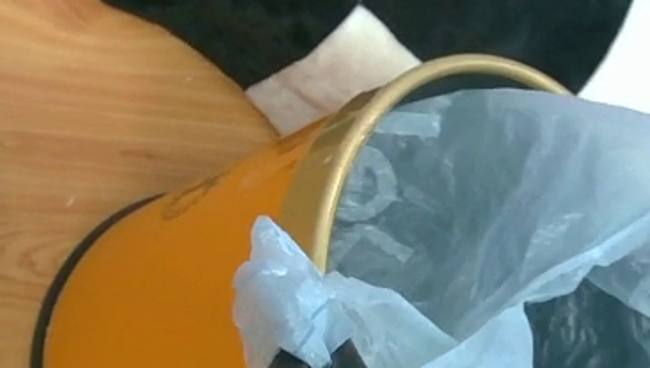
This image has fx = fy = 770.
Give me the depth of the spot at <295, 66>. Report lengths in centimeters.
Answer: Roughly 50.3 cm from the viewpoint.
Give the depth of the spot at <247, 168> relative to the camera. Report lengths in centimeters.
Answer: It's roughly 32.7 cm from the lens.
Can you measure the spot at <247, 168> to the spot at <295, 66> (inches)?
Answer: approx 7.5 in
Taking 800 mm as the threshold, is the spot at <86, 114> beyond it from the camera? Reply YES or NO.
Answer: NO
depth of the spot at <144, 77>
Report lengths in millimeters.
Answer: 517 mm or so.
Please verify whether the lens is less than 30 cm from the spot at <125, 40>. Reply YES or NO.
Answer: NO
